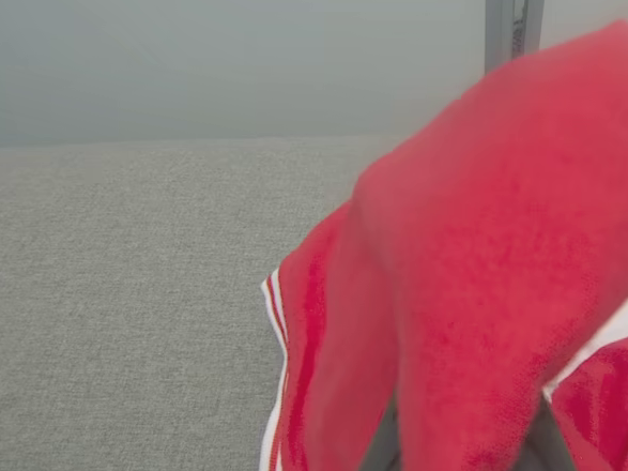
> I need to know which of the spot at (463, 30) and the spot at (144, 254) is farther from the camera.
The spot at (463, 30)
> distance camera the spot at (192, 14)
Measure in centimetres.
62.6 cm
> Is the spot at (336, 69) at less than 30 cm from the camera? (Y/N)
N
